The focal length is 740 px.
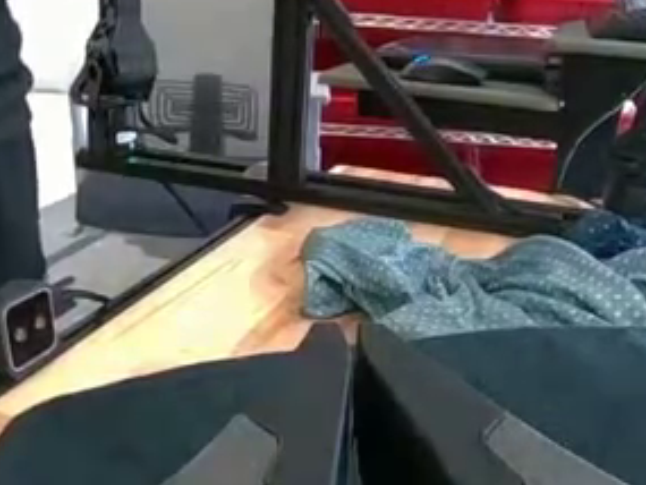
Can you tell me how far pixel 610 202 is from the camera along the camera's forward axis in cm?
69.1

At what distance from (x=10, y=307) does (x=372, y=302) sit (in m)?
0.233

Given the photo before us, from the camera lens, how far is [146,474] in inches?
11.65

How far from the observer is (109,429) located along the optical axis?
1.037 feet

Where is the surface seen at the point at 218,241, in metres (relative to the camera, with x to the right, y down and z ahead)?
(-0.095, -0.001, 0.662)

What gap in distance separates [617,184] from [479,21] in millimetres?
1840

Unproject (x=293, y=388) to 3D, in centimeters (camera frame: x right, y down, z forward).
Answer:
(-0.3, 1.6, 8.1)

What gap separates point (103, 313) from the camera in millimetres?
503

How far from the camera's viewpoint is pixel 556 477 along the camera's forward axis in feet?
0.210

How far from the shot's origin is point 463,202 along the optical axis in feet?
2.603

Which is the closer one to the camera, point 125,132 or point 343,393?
point 343,393

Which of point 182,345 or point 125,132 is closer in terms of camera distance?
point 182,345

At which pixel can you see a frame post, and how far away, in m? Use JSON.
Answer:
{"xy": [291, 71], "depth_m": 0.766}

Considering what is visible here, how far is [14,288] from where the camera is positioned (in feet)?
1.430

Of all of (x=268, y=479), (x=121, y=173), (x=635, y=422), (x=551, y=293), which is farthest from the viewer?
(x=121, y=173)

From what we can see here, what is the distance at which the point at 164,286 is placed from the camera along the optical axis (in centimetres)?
56.3

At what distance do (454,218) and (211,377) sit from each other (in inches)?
19.18

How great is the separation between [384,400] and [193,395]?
262mm
